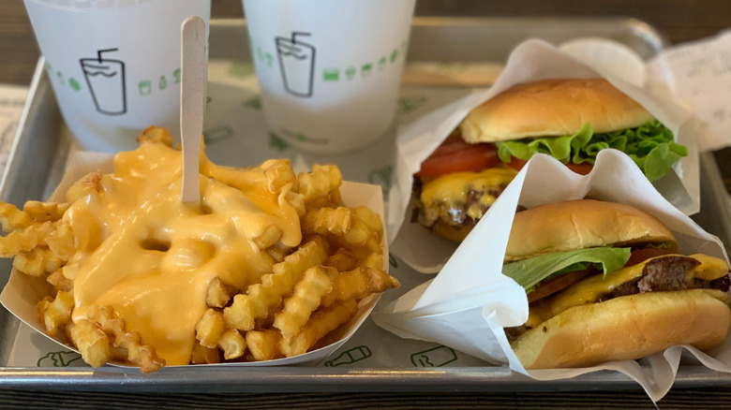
camera to the top bun at (x=553, y=110) distance pls
Answer:
0.463 metres
What's your best estimate of how long the bottom bun at (x=625, y=329) is?
Answer:
0.090 metres
Report the longest visible dimension of the burger with lettuce at (x=529, y=135).
Answer:
0.118 metres
I'm curious how long the top bun at (x=553, y=110) is.
Answer:
0.092 metres
Seen from the camera, which is farther off, the burger with lettuce at (x=529, y=135) or the bottom bun at (x=625, y=329)?
Answer:
the burger with lettuce
